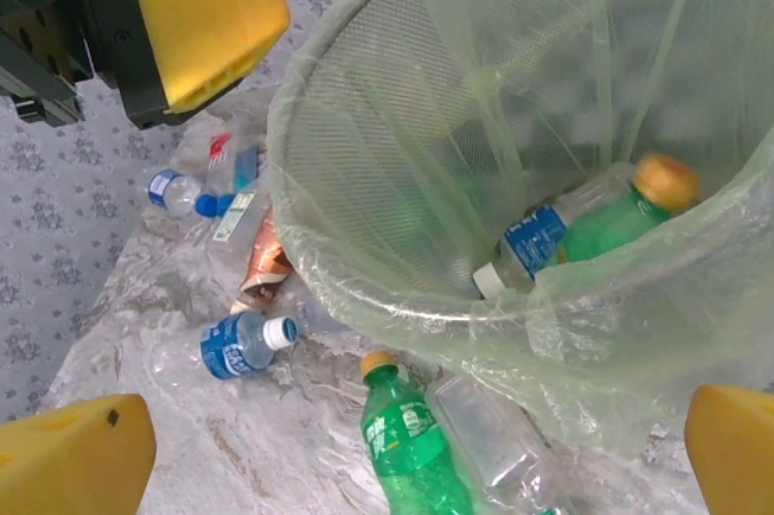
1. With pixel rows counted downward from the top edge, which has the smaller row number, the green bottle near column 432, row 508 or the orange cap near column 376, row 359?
the orange cap
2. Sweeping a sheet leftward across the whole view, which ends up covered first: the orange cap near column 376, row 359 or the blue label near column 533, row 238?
the blue label
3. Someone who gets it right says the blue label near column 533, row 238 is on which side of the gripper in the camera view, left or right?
right
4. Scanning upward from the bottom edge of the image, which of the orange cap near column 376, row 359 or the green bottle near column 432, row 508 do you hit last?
the orange cap
